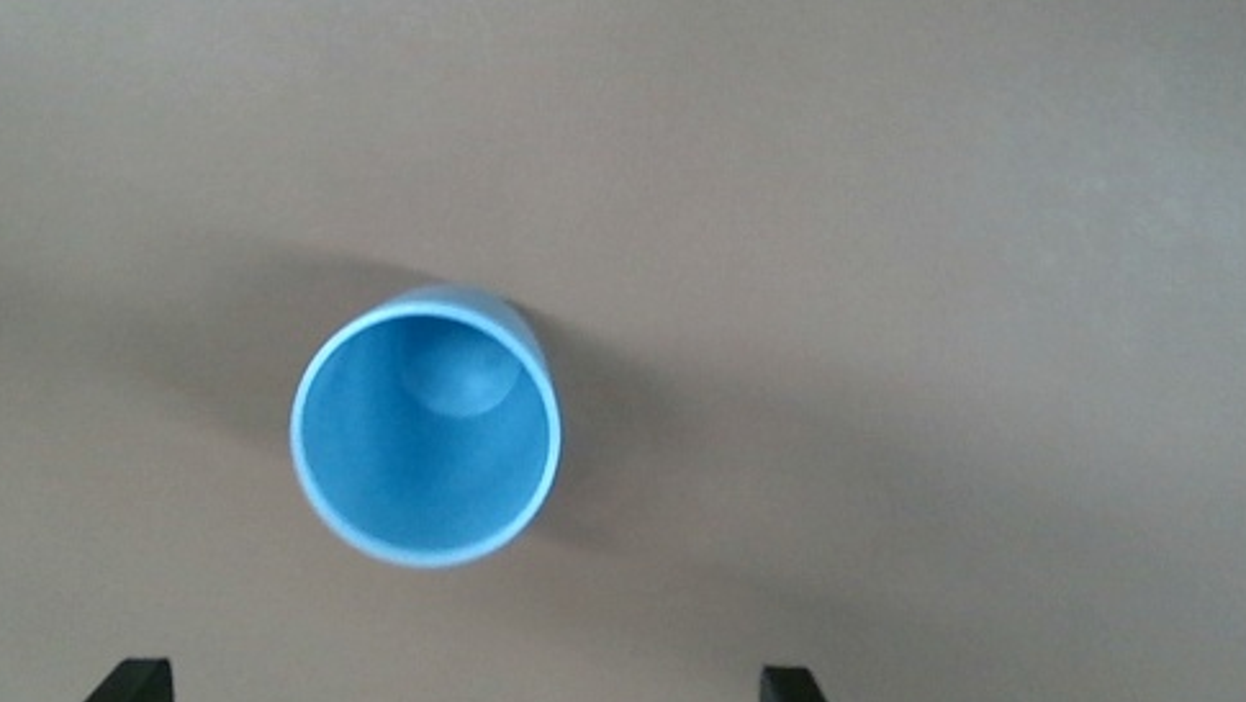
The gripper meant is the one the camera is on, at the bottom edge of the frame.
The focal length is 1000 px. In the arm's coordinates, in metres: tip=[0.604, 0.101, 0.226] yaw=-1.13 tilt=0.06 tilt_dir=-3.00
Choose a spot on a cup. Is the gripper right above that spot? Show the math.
Cup: at (430, 425)
Going straight down, the gripper lands at: (517, 377)
Offset right in the image ≈ -0.034 m
Offset up in the image ≈ -0.018 m
Image right, in the arm's axes = (cos(yaw), sin(yaw)) = (cos(-1.13), sin(-1.13)) = (0.427, -0.904)
Image up, in the arm's axes = (-sin(yaw), cos(yaw)) = (0.904, 0.427)
Move = offset right × image right + offset up × image up = -0.034 × (0.427, -0.904) + (-0.018) × (0.904, 0.427) = (-0.031, 0.023) m
Target = tip + move = (0.604, 0.101) + (-0.031, 0.023) = (0.573, 0.124) m
Distance to move = √((-0.031)² + 0.023²) = 0.039 m
Lined up (within 0.02 m)? 0.039 ≥ 0.02, so no
